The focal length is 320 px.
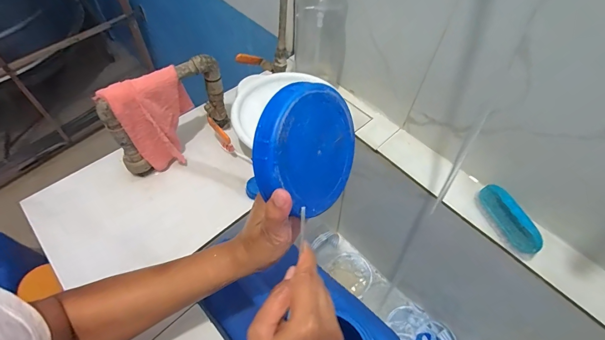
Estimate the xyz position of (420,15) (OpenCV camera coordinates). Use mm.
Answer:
(204, -267, 551)

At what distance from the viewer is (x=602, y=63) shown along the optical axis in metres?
0.40

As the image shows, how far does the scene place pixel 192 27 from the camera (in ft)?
4.80

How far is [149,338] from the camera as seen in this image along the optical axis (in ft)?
1.40

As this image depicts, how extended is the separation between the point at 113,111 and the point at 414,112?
0.51 m

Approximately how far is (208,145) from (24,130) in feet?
4.92

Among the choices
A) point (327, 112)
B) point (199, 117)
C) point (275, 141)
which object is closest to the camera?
point (275, 141)

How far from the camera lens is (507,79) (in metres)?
0.47

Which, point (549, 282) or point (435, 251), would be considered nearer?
point (549, 282)

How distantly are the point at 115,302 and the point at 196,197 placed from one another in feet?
0.87

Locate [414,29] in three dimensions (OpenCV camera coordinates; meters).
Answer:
(0.198, -0.249, 0.565)

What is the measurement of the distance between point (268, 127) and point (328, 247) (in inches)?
28.31

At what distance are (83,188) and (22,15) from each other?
4.054 ft

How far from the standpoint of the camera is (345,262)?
91.2 centimetres

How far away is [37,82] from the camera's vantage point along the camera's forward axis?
1436mm

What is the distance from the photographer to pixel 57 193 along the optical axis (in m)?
0.53

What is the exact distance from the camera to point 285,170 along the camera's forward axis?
0.26 meters

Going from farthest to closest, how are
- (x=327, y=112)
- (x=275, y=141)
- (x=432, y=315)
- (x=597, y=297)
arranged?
1. (x=432, y=315)
2. (x=597, y=297)
3. (x=327, y=112)
4. (x=275, y=141)

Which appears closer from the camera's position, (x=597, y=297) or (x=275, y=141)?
(x=275, y=141)

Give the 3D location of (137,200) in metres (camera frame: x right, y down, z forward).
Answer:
(-0.280, 0.051, 0.542)

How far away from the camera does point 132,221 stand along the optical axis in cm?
52.5

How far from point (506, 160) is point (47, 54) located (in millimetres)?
1729

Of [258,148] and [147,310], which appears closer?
[258,148]
